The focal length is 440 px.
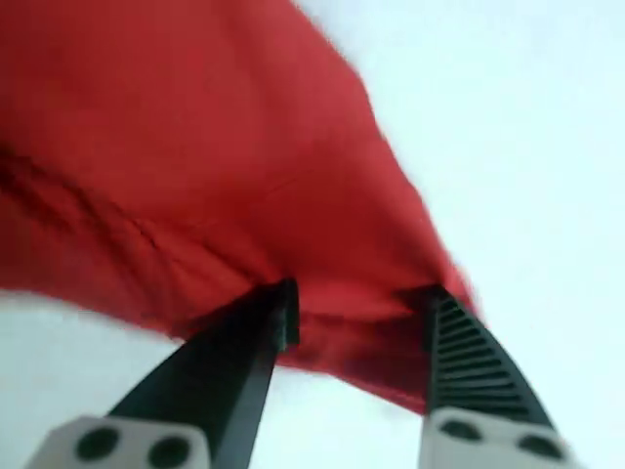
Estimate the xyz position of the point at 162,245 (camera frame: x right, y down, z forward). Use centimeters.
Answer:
(-4.0, 0.5, 12.4)

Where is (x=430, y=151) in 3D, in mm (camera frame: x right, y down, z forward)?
(31, -19, 113)

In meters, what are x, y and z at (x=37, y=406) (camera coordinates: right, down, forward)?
(-0.087, 0.058, 0.143)

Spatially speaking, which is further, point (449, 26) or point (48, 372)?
point (48, 372)

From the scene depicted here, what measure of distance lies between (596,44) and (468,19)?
3.2cm

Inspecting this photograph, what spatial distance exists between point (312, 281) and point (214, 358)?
1.60 inches

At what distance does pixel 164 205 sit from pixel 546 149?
0.101m

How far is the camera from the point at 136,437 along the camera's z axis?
0.073 metres

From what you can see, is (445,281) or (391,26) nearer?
(391,26)

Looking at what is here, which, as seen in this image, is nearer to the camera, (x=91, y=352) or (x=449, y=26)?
(x=449, y=26)

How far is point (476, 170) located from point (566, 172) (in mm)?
24

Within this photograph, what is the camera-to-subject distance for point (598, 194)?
0.386ft

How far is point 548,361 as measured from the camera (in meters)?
0.137

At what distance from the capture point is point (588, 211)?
119 mm

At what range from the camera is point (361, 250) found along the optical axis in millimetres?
125

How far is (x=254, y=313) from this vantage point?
0.117 metres

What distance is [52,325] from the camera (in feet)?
0.438

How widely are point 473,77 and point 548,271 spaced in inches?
2.32

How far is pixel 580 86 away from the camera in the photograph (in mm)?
108

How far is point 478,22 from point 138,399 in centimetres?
10.9

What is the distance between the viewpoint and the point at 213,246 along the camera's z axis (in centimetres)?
12.7
